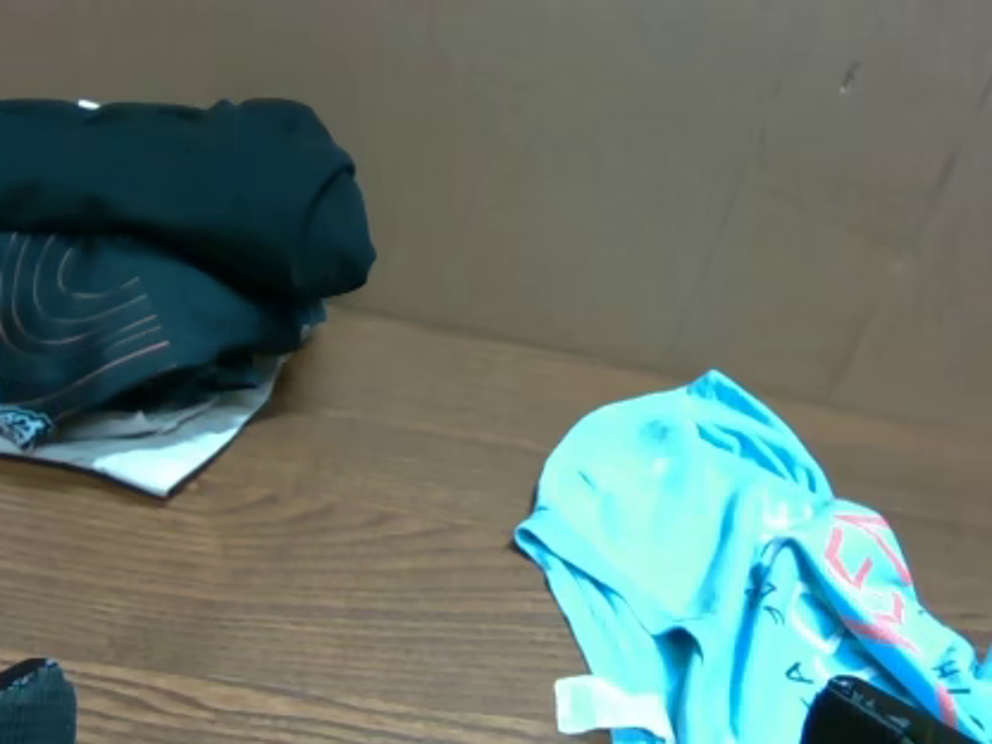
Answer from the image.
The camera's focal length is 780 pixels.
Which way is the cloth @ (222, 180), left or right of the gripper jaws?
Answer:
Left
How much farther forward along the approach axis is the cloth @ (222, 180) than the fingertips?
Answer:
33.1 centimetres
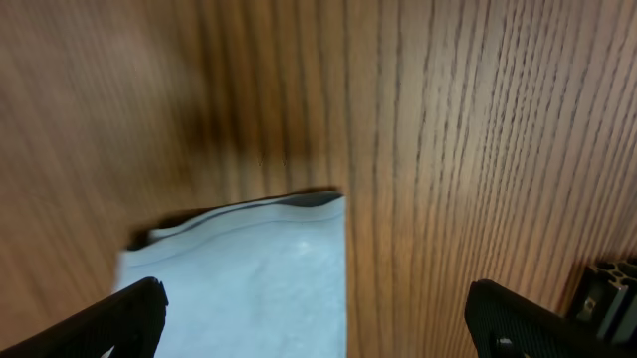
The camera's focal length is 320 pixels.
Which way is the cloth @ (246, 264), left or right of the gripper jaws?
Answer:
Left
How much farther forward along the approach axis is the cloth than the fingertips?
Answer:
5.4 centimetres
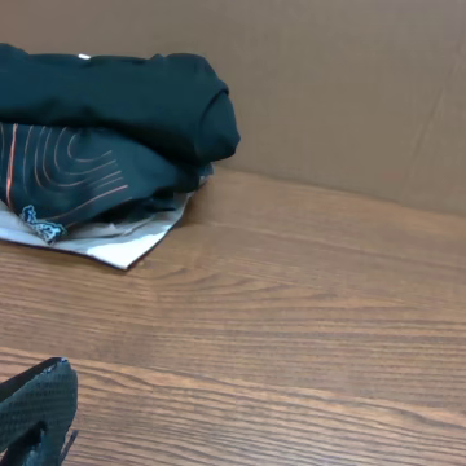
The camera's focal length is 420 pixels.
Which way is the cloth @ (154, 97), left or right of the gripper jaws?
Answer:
Left
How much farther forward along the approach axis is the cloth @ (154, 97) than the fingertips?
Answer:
32.9 centimetres
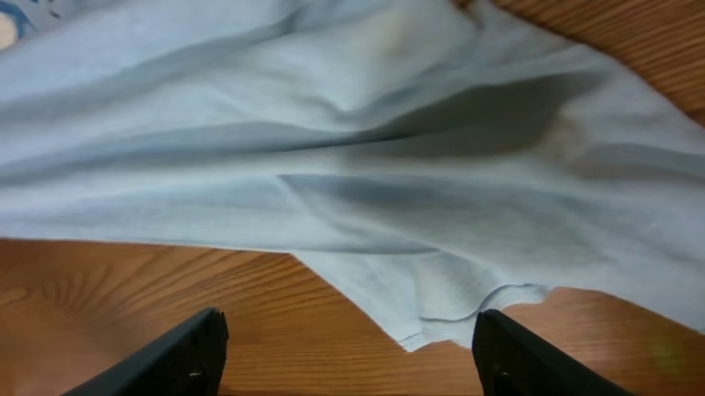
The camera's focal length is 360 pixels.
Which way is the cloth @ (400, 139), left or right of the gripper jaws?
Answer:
Right
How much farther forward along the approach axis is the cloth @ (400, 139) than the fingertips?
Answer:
12.4 centimetres
